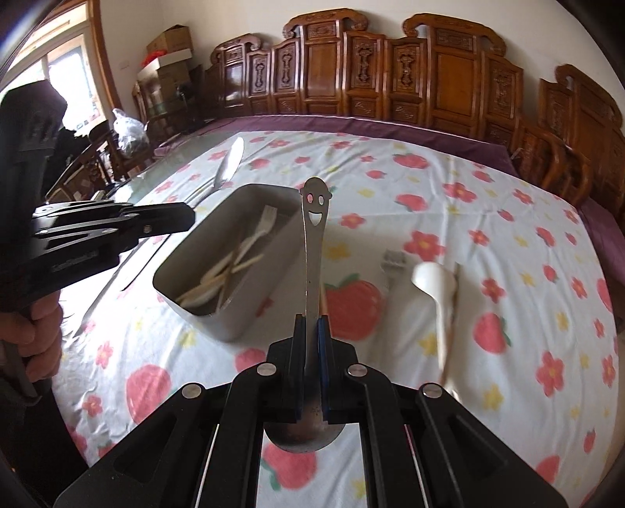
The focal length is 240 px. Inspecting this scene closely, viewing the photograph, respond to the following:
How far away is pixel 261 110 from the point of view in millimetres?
1335

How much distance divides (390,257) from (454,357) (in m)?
0.144

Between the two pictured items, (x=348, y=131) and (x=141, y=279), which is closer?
(x=141, y=279)

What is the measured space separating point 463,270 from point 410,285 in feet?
0.260

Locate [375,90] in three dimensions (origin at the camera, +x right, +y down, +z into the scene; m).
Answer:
(0.327, -0.875, 0.953)

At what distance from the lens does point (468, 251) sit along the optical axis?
0.915ft

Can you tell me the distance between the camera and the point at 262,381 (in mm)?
73

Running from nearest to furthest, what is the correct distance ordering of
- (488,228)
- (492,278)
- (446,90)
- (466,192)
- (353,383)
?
(353,383) → (492,278) → (488,228) → (466,192) → (446,90)

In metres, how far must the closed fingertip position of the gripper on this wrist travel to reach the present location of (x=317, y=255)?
0.041

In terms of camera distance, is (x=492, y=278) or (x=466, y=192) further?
(x=466, y=192)

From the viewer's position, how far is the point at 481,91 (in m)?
0.674

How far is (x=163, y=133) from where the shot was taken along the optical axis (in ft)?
4.357

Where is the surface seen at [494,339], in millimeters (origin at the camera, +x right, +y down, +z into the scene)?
(199, 82, 195)

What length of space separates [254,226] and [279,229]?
45mm

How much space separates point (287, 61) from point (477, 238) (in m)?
1.454

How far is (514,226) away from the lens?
0.980 ft

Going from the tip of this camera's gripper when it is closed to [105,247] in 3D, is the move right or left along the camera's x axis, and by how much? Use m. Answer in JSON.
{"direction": "left", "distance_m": 0.102}

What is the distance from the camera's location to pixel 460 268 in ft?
0.864

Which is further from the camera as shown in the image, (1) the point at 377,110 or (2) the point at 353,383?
(1) the point at 377,110

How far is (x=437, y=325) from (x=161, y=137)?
1.921m

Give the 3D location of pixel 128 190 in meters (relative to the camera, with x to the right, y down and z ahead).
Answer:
(-0.609, -0.246, 0.605)

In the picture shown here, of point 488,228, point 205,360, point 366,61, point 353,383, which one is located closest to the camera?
point 353,383

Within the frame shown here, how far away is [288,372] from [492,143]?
124.3cm

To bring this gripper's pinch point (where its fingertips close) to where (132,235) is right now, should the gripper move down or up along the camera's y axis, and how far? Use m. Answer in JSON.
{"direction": "up", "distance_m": 0.053}

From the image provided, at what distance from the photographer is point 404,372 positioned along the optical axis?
195mm

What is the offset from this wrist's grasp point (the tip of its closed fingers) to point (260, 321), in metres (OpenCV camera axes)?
(-0.055, 0.026, 0.122)

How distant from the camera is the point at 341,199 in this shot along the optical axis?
1.248ft
